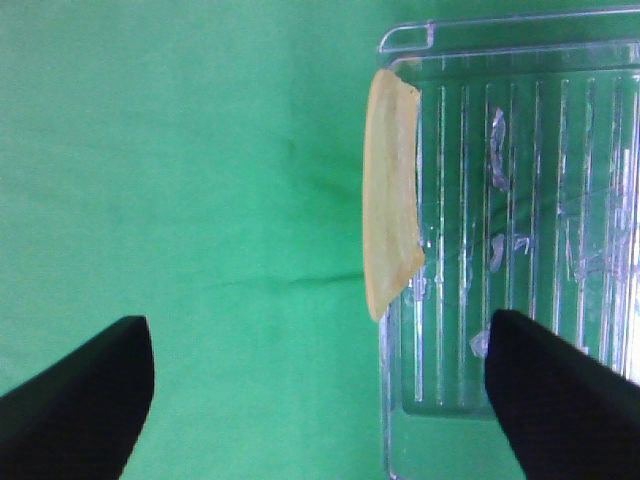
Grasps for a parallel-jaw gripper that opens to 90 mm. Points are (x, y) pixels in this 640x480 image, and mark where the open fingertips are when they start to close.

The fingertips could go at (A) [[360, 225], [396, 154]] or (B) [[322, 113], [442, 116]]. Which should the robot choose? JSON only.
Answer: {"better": "B", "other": "too_narrow"}

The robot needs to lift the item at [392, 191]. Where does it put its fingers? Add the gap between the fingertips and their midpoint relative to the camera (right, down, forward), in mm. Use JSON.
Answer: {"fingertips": [[338, 192], [418, 188]], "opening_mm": 32, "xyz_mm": [24, -11, 198]}

